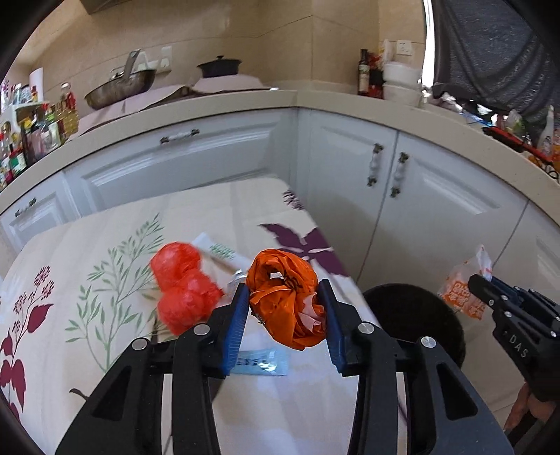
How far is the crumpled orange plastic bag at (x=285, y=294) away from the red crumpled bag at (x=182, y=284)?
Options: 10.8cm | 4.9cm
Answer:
10.8cm
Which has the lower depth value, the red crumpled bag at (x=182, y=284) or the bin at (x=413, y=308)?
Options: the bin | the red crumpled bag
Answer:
the red crumpled bag
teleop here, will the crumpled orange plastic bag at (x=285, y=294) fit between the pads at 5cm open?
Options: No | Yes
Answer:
Yes
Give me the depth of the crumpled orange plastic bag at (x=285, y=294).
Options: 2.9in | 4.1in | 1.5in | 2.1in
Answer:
4.1in
